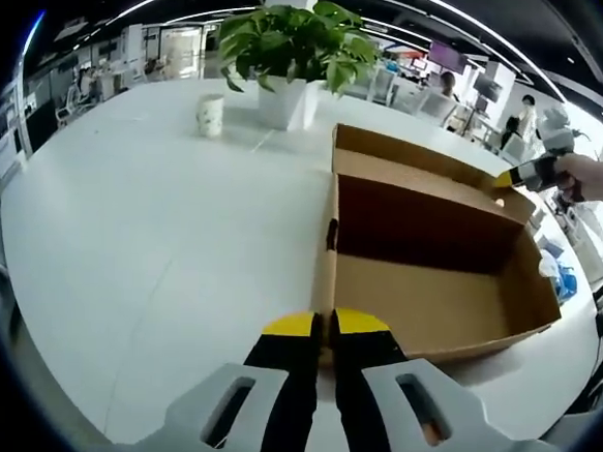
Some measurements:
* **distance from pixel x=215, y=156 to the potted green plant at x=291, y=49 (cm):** 24.5
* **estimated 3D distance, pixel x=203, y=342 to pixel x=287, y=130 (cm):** 44.5
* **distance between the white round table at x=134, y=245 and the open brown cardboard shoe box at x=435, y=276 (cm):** 37.5
